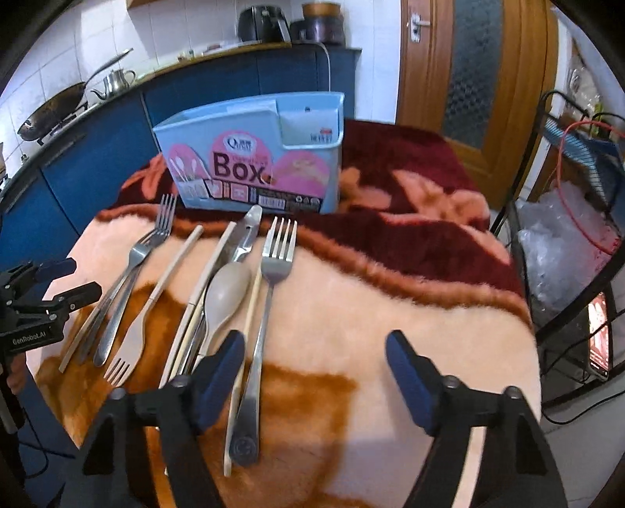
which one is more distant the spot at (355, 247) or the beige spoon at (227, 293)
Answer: The spot at (355, 247) is further away.
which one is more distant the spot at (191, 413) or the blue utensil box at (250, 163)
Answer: The blue utensil box at (250, 163) is further away.
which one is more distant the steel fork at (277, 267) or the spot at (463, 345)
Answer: The steel fork at (277, 267) is further away.
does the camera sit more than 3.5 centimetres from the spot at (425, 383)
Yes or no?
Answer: Yes.
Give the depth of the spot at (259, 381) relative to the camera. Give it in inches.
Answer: 5.1 inches.
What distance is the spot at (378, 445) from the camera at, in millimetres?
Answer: Somewhere near 103 millimetres.
